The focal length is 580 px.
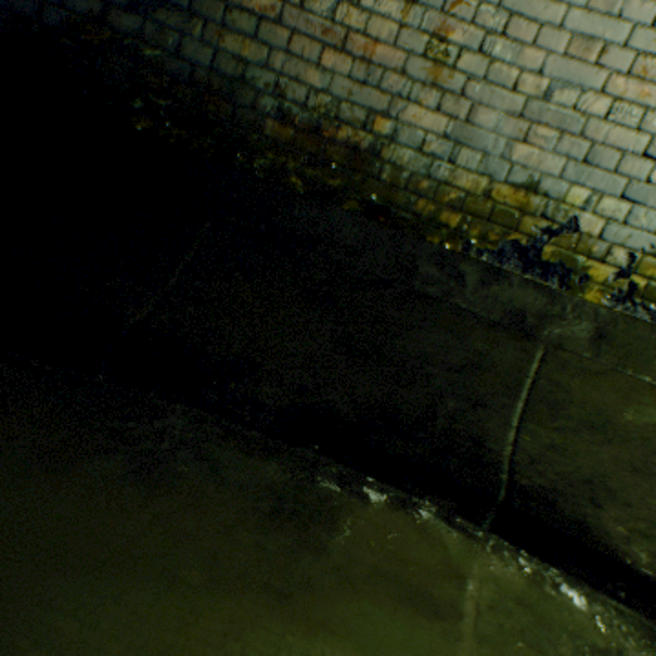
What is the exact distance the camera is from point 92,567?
0.92m

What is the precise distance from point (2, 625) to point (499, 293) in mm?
2689

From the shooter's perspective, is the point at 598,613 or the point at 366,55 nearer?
the point at 598,613

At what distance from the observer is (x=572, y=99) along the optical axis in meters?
3.00

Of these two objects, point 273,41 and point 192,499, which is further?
point 273,41

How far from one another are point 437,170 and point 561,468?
5.38 ft

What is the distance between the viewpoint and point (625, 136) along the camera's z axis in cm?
297

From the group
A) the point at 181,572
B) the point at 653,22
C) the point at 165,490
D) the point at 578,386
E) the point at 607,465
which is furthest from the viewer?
the point at 653,22

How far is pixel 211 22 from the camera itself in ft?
9.56

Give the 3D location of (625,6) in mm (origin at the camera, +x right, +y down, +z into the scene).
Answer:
(1243, -1323, 2931)

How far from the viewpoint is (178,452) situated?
4.76 feet

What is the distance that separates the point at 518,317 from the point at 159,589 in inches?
96.7

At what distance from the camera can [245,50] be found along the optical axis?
9.72 feet

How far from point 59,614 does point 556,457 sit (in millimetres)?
1835

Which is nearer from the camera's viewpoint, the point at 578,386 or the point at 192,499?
the point at 192,499

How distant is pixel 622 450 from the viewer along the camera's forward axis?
2.35 metres

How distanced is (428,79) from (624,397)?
1708mm

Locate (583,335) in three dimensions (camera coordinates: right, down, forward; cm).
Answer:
(119, 7, 294)

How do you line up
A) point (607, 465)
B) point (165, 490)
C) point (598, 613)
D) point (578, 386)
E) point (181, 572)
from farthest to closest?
1. point (578, 386)
2. point (607, 465)
3. point (598, 613)
4. point (165, 490)
5. point (181, 572)

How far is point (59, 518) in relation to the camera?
101cm

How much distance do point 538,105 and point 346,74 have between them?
2.95 feet

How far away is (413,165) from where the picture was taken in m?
3.11

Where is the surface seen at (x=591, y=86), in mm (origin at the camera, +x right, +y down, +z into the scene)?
(1148, -1030, 2984)
